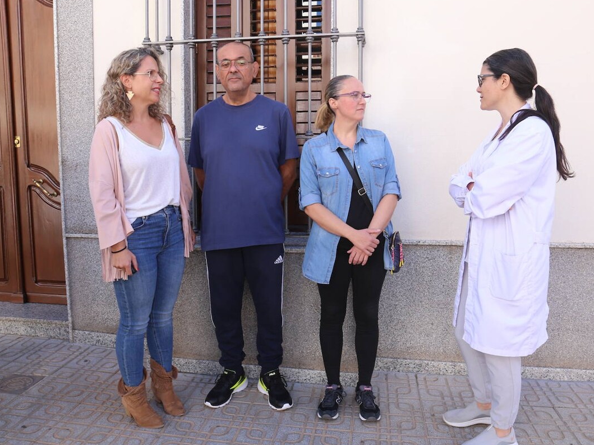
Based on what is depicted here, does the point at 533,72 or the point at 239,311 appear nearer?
the point at 533,72

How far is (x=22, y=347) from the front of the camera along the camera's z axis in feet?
13.8

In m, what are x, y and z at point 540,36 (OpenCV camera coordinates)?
(1.57, -1.20, 3.32)

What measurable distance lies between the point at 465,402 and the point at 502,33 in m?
2.39

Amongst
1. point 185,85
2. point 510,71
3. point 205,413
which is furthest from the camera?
point 185,85

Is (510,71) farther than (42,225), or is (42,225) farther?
(42,225)

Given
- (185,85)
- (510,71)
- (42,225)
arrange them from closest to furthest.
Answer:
(510,71) < (185,85) < (42,225)

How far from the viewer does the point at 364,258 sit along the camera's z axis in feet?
9.59

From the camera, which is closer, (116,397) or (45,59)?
(116,397)

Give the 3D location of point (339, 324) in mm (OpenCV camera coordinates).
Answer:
(263, 629, 3141)

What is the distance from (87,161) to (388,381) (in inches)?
112

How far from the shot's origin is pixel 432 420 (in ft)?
9.84

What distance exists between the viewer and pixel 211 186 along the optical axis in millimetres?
3153

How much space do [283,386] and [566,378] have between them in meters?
1.96

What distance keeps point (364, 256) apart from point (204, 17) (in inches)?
90.0

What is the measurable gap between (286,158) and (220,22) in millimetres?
1406

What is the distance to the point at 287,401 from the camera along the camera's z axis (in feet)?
10.4

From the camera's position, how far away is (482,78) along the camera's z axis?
259 centimetres

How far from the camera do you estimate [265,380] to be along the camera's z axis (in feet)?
10.8

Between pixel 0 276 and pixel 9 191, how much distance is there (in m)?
0.84

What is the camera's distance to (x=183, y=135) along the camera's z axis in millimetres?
3817

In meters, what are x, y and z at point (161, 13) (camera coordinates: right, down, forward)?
(-1.01, -1.56, 3.79)

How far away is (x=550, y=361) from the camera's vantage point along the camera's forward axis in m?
3.52
